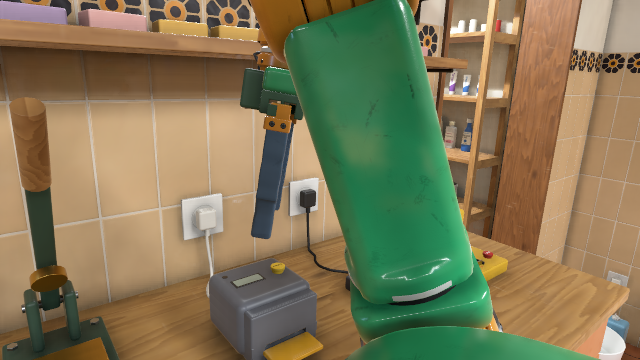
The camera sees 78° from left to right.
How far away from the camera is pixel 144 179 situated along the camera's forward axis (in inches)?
28.26

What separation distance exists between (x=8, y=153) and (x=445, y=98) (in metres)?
2.110

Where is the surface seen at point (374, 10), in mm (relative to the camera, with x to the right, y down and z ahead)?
(21, -66, 156)

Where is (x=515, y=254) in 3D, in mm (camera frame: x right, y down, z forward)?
(481, 183, 977)

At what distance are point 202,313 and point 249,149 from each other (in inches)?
13.17

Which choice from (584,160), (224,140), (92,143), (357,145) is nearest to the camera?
(357,145)

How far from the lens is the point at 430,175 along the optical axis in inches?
6.85

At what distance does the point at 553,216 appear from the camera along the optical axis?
197.5 centimetres

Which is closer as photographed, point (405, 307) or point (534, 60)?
point (405, 307)

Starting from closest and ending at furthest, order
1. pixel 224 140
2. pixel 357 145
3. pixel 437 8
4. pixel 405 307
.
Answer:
pixel 357 145, pixel 405 307, pixel 224 140, pixel 437 8

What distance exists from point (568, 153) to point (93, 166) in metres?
2.019

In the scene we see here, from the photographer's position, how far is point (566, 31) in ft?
5.484

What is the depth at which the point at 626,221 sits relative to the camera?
1929mm

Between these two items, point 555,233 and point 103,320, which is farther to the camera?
point 555,233

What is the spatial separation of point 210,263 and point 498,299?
575mm

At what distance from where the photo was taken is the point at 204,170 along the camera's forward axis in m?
0.785

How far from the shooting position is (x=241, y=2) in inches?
29.79

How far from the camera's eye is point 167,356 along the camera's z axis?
0.591 meters

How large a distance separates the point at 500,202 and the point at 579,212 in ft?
1.525

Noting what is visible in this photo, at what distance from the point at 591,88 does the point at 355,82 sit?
2218 millimetres

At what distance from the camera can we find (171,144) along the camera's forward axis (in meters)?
0.734

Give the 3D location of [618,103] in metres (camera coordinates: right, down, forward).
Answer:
(1.421, -0.364, 1.892)

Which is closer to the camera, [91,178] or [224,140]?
[91,178]
